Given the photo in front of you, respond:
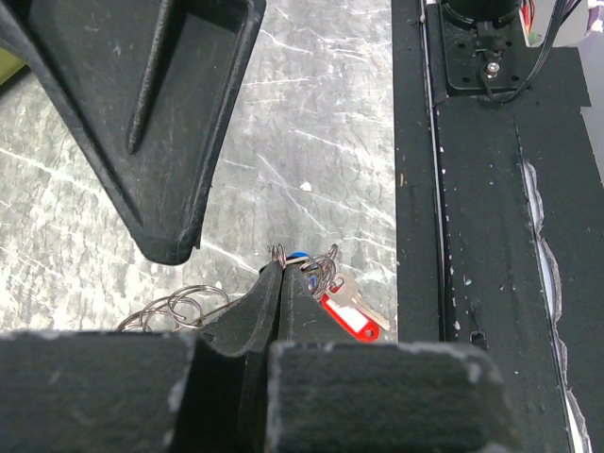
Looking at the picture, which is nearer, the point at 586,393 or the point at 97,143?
the point at 97,143

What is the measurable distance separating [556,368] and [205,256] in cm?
25.5

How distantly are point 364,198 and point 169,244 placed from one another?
0.696ft

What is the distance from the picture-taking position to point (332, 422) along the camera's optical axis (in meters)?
0.029

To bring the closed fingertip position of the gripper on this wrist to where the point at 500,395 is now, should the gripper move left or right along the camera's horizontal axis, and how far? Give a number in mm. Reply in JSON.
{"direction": "right", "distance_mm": 23}

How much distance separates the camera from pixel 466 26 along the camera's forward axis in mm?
336

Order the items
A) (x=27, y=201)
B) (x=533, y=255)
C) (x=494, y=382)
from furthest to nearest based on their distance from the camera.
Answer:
(x=27, y=201)
(x=533, y=255)
(x=494, y=382)

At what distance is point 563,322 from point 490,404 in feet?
0.879

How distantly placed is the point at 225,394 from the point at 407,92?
341mm

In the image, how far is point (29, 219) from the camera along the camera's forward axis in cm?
32.8

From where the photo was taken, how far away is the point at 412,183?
30.3 centimetres

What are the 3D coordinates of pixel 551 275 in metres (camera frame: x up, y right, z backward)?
(-0.032, 0.174, -0.254)

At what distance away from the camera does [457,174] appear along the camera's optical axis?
29.5 cm

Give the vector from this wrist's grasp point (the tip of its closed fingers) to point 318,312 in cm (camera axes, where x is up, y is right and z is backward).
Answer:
(-0.4, 1.0, 5.5)

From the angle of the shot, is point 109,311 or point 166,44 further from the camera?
point 109,311

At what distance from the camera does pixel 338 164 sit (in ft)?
1.023

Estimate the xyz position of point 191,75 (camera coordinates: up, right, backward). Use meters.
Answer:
(0.044, -0.031, -0.104)

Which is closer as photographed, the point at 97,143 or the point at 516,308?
the point at 97,143

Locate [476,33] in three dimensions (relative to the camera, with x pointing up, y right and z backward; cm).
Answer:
(17.9, 16.1, -33.6)

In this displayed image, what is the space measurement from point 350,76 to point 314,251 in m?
0.176

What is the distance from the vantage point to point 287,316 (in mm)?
91

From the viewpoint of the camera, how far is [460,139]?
305 mm

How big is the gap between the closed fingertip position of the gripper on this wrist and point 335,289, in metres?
0.124

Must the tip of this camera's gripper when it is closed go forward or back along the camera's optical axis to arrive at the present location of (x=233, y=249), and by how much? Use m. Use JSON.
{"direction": "forward", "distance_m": 0.144}

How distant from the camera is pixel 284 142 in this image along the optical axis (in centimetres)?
32.7

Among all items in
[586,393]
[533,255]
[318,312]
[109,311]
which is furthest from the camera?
[109,311]

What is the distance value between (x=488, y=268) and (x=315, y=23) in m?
0.294
